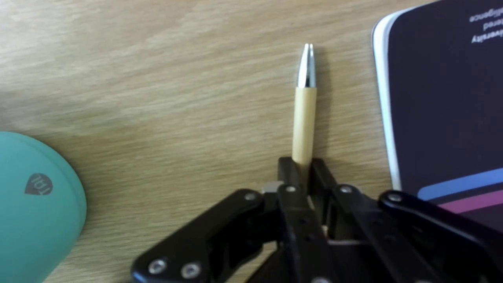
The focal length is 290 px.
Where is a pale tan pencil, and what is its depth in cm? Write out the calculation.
Position in the image: (304, 122)
Edge pixels: (293, 113), (315, 114)
Span in pixels = sqrt((315 - 293)^2 + (114 - 113)^2) = 22 px
Actual span: about 1.1 cm
Distance = focal length * actual span / span in pixels = 290 * 1.1 / 22 = 14.5 cm
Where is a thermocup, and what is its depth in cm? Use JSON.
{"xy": [35, 220], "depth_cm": 13.6}
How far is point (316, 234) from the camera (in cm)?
9.1
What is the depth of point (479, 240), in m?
0.095
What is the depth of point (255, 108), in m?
0.160
